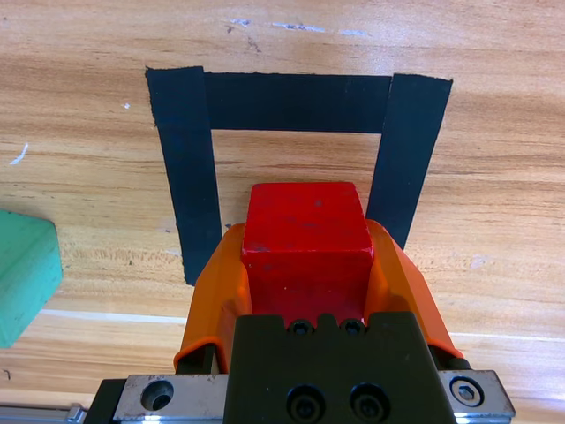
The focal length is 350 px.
What's the z-distance of the surface at x=308, y=350 from the camera in centimetres? A rough figure will do.
about 7cm
With the black tape rectangle near x=296, y=102 as zero, what's the depth of the teal-green cube near x=25, y=270 in centimetres? A rough figure will do.
about 2cm
Which object lies further away from the lens, the red cube near x=305, y=233 or the surface at x=471, y=276?
the surface at x=471, y=276
Which is more close to camera, the surface at x=135, y=52 or the surface at x=464, y=389?
the surface at x=464, y=389
Say how far the black tape rectangle near x=296, y=102 is from the teal-green cube near x=25, y=270. (in centimetres) A rough figure will do.
about 13cm
How far is it from the red cube near x=305, y=233 over to the surface at x=471, y=276 in centimetres? A rough figure will do.
about 10cm
How much distance lies between the surface at x=488, y=350 and the surface at x=308, y=350, point to point in centimetres? A rough figure will do.
about 17cm
Checking: how far is the surface at x=538, y=371 from my camera right now in centimetres? A rough figure will do.
about 20cm
